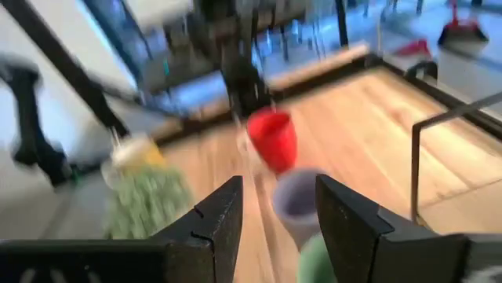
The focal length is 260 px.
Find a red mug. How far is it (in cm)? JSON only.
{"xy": [271, 129], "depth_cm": 49.1}
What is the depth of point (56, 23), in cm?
290.8
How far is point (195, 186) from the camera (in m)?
0.569
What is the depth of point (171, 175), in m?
0.441
